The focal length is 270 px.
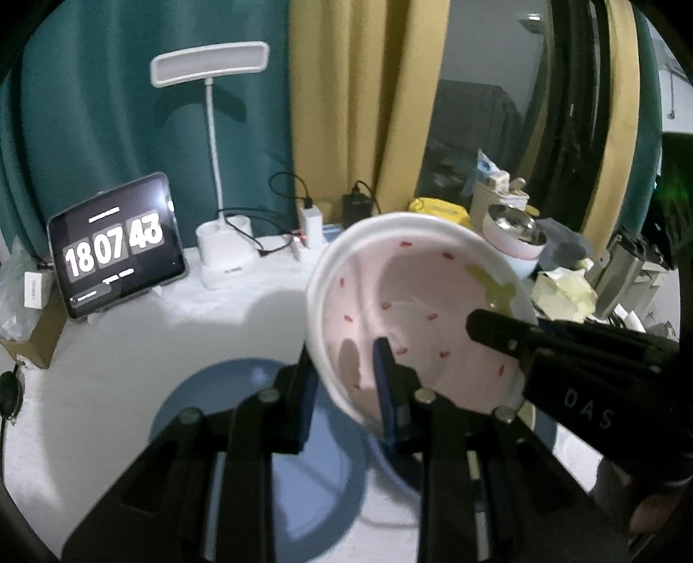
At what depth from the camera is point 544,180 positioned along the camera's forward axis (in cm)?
84.4

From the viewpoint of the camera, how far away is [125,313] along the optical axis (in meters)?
0.306

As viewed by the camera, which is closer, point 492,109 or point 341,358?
point 341,358

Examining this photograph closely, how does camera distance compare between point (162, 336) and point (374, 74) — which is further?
point (374, 74)

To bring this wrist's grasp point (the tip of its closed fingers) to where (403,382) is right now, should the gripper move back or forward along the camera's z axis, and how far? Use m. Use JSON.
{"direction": "back", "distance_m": 0.043}

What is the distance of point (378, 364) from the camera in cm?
10.3

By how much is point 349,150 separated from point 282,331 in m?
0.317

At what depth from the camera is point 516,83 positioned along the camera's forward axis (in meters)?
0.737

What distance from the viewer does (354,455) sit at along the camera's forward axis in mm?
172

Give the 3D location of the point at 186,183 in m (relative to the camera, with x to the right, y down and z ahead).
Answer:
(-0.256, -0.154, 0.355)

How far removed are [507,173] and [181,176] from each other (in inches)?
23.58

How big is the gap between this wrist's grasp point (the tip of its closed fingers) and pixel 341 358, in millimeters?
8

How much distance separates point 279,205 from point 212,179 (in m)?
0.145

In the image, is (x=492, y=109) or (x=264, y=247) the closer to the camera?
(x=264, y=247)

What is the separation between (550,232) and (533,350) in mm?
532

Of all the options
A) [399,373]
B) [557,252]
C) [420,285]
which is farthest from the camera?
[557,252]

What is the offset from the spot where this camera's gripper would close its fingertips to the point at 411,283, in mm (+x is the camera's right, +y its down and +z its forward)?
(42, -33, 32)

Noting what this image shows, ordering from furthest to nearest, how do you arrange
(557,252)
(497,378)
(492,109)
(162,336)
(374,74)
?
1. (492,109)
2. (557,252)
3. (374,74)
4. (162,336)
5. (497,378)

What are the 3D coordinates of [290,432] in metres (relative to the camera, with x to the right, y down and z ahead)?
(-0.016, 0.045, 0.068)

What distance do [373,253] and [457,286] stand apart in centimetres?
5.8

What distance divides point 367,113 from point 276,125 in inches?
6.22

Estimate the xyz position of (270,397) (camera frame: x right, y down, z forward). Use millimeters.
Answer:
(-23, 37, 76)

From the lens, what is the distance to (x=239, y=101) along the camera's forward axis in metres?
0.339

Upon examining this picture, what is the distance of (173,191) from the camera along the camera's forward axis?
0.357m

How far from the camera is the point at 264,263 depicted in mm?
427

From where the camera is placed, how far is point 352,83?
0.344 m

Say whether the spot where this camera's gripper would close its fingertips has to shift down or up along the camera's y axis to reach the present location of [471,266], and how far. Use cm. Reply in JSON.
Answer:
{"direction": "up", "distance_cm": 4.2}
